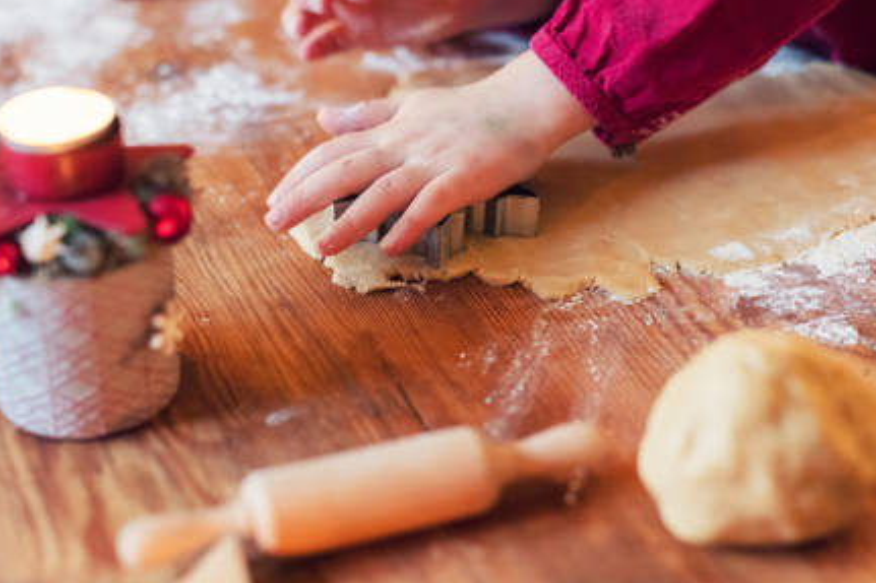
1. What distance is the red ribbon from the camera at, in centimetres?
60.6 cm
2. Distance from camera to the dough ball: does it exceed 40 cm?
yes
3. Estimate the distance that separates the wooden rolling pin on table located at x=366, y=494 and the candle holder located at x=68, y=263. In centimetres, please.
13.2 cm
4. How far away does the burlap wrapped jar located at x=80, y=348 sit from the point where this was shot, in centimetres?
62.4 cm
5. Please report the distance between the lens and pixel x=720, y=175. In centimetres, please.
84.4 cm
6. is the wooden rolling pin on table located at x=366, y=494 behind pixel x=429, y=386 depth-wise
no
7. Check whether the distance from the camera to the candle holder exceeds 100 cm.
no
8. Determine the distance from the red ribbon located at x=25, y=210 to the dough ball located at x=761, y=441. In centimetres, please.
26.8 cm
